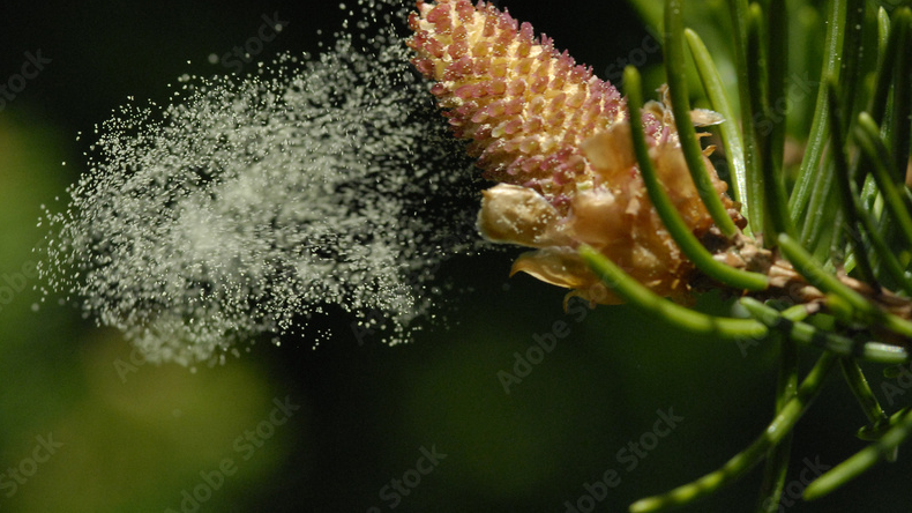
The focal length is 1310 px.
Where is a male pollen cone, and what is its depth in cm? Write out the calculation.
Pixel: (554, 149)
Opposite edges: (423, 1), (688, 299)
Size in the image = √((688 - 423)² + (299 - 1)²) = 399 px
Real size ≈ 2.3 cm
Distance = focal length · real size / size in the image = 1310 · 2.3 / 399 = 7.6 cm
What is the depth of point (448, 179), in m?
0.08
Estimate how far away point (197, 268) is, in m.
0.09
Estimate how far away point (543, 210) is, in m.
0.07
